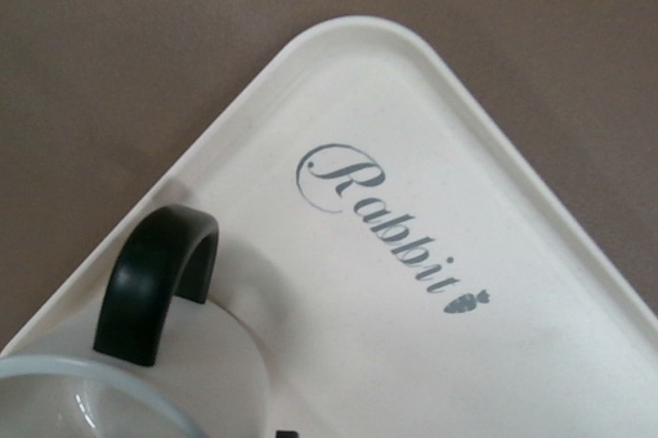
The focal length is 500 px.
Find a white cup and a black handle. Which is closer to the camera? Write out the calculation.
White cup: at (35, 430), depth: about 17.0 cm
Black handle: at (168, 257), depth: about 12.0 cm
Compare the depths: 12.0 < 17.0
Answer: black handle
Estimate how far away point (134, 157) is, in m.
0.186
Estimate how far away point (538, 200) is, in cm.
17.6
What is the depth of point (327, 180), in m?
0.180
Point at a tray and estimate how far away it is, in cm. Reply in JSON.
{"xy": [470, 370], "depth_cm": 19.6}
